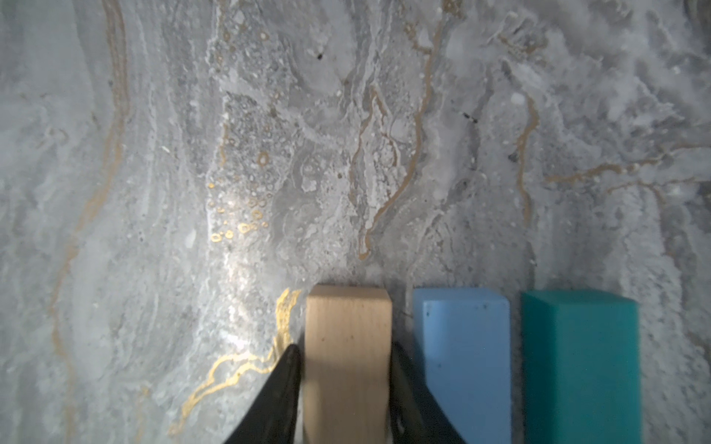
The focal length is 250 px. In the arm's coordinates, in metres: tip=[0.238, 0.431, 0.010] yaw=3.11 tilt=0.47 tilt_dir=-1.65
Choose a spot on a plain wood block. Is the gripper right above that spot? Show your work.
Plain wood block: at (348, 319)
Where the gripper would land: (346, 358)
Gap right in the image ≈ -0.001 m
Gap up in the image ≈ 0.021 m
Image right, in the arm's axes = (cos(yaw), sin(yaw)) = (cos(3.11), sin(3.11)) = (-1.000, 0.032)
Image up, in the arm's axes = (-sin(yaw), cos(yaw)) = (-0.032, -1.000)
Move = gap right * image right + gap up * image up = -0.001 * (-1.000, 0.032) + 0.021 * (-0.032, -1.000) = (0.000, -0.021) m
Target = tip + move = (0.238, 0.431) + (0.000, -0.021) = (0.238, 0.410) m
Length of the move = sqrt(0.000^2 + (-0.021)^2) = 0.021 m
Lined up (within 0.02 m)? 0.021 >= 0.02, so no
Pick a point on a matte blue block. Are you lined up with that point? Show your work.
Matte blue block: at (461, 346)
Where the gripper would land: (346, 358)
Gap right in the image ≈ 0.037 m
Gap up in the image ≈ 0.011 m
Image right, in the arm's axes = (cos(yaw), sin(yaw)) = (cos(3.11), sin(3.11)) = (-1.000, 0.032)
Image up, in the arm's axes = (-sin(yaw), cos(yaw)) = (-0.032, -1.000)
Move = gap right * image right + gap up * image up = 0.037 * (-1.000, 0.032) + 0.011 * (-0.032, -1.000) = (-0.037, -0.010) m
Target = tip + move = (0.238, 0.431) + (-0.037, -0.010) = (0.201, 0.421) m
Length of the move = sqrt((-0.037)^2 + (-0.010)^2) = 0.038 m
Lined up (within 0.02 m)? 0.038 >= 0.02, so no
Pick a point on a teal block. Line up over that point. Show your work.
Teal block: at (577, 353)
Where the gripper would land: (346, 358)
Gap right in the image ≈ 0.075 m
Gap up in the image ≈ 0.009 m
Image right, in the arm's axes = (cos(yaw), sin(yaw)) = (cos(3.11), sin(3.11)) = (-1.000, 0.032)
Image up, in the arm's axes = (-sin(yaw), cos(yaw)) = (-0.032, -1.000)
Move = gap right * image right + gap up * image up = 0.075 * (-1.000, 0.032) + 0.009 * (-0.032, -1.000) = (-0.075, -0.007) m
Target = tip + move = (0.238, 0.431) + (-0.075, -0.007) = (0.163, 0.424) m
Length of the move = sqrt((-0.075)^2 + (-0.007)^2) = 0.075 m
Lined up already (within 0.02 m)? 0.075 >= 0.02, so no
